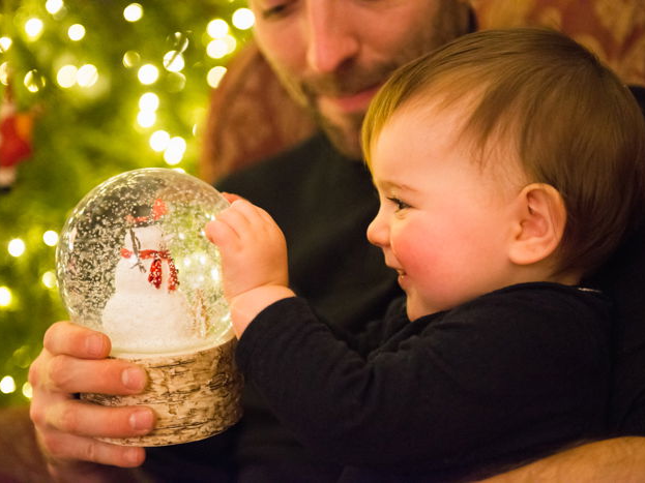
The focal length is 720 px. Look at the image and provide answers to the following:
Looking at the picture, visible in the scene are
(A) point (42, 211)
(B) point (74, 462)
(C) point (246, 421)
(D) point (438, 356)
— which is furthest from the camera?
(A) point (42, 211)

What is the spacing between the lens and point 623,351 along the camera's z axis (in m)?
0.89

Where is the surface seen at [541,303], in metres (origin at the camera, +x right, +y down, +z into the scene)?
(0.25, 0.07, 0.83)

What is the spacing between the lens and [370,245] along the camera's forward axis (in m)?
1.33

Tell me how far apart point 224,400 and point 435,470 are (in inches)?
11.3

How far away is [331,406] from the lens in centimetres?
81

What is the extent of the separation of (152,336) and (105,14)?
4.87ft

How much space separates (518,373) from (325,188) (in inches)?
31.1

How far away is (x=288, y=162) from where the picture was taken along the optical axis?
1634mm

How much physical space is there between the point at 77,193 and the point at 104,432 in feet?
4.59

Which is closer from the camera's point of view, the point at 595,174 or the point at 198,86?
the point at 595,174

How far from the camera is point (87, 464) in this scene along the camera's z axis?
108 centimetres

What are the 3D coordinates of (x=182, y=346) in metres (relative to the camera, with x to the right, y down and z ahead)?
(-0.18, 0.13, 0.92)

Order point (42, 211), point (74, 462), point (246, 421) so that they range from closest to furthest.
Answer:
point (74, 462) → point (246, 421) → point (42, 211)

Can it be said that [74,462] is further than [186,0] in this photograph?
No

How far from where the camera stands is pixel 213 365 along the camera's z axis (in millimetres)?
925

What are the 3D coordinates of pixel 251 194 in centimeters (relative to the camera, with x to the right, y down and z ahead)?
(-16, -10, 161)

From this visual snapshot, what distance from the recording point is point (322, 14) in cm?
127

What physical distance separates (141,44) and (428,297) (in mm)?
1615

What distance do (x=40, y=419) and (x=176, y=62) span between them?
4.87 feet

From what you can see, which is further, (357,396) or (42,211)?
(42,211)

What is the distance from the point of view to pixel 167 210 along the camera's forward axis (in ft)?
3.11

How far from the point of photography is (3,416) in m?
1.29
